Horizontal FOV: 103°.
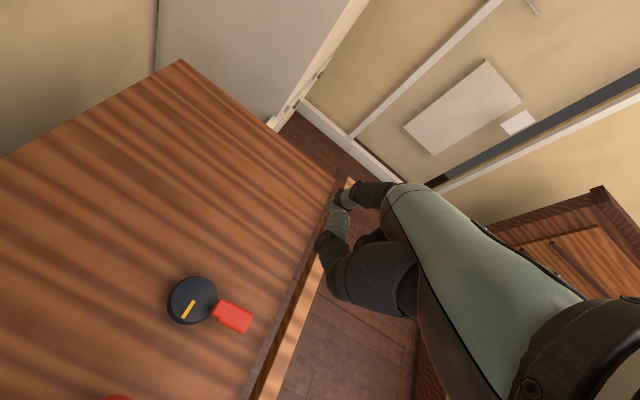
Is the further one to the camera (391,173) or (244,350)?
(391,173)

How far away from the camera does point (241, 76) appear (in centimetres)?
92.7

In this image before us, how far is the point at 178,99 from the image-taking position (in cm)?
58.1

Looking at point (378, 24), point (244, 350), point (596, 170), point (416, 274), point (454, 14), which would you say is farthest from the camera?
point (596, 170)

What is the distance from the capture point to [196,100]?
0.606 metres

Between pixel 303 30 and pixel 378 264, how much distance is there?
2.730 ft

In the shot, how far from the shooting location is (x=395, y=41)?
5.553 feet

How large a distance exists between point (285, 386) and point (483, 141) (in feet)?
7.371

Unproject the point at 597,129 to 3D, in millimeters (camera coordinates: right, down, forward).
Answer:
(1799, -457, 1665)

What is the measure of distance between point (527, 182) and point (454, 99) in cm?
93.5

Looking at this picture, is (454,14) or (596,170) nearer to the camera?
(454,14)

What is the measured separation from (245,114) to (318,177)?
253 millimetres

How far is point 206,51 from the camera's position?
0.902m

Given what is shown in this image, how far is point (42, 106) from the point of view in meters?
0.723

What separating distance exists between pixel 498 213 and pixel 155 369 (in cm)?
278.8

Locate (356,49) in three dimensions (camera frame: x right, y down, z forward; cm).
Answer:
(25.7, -105.8, 180.6)

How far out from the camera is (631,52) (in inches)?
57.92

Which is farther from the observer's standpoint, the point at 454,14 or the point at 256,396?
the point at 454,14

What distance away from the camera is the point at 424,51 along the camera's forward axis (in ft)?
5.505

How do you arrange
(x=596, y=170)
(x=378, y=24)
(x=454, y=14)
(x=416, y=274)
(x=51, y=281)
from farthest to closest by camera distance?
(x=596, y=170)
(x=378, y=24)
(x=454, y=14)
(x=51, y=281)
(x=416, y=274)

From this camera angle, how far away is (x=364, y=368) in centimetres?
159.5

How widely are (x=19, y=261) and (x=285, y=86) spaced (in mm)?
783

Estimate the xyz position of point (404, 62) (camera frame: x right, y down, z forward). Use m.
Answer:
(0.580, -0.944, 1.763)
